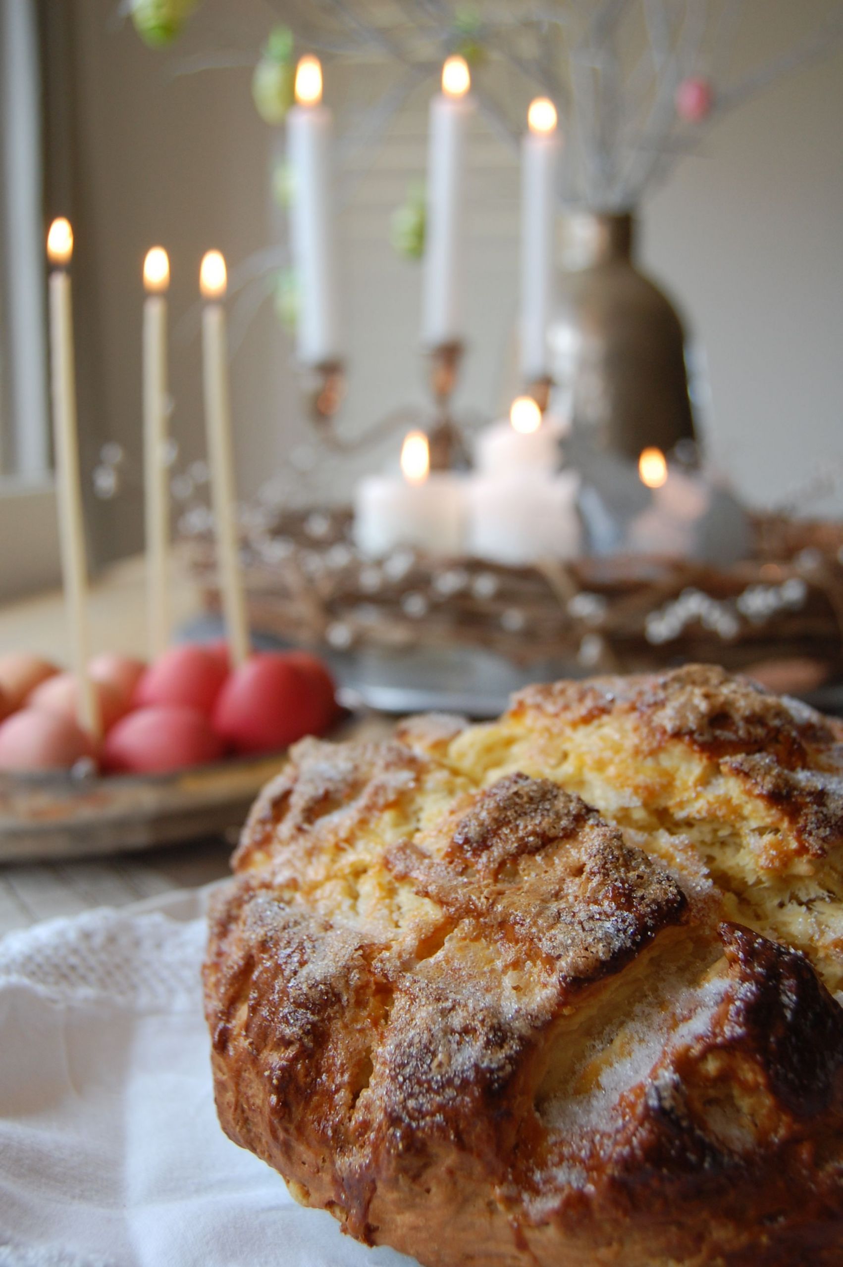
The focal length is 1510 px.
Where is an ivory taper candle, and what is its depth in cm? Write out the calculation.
Location: (70, 471)
Edge pixels: (55, 220), (96, 738)
Span in the image = sqrt((96 - 55)**2 + (738 - 220)**2) = 520 px
Real span ~ 22.1 cm
Distance from the camera = focal length * real span / span in the image = 1510 * 22.1 / 520 = 64.2 cm
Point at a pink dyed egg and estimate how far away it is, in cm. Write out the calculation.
Location: (160, 741)
Edge pixels: (103, 749), (216, 735)
Span in the image = sqrt((216 - 103)**2 + (749 - 735)**2) = 114 px
Real span ~ 4.7 cm
Distance from the camera = focal length * real span / span in the image = 1510 * 4.7 / 114 = 62.3 cm
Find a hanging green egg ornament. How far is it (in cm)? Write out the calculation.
Location: (275, 77)
Edge pixels: (270, 124), (280, 27)
Span in the image = sqrt((280 - 270)**2 + (124 - 27)**2) = 98 px
Real span ~ 6.8 cm
Distance from the camera = focal length * real span / span in the image = 1510 * 6.8 / 98 = 104.8 cm
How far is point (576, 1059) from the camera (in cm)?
43.1
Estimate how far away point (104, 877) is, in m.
0.61
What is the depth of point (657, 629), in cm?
73.7
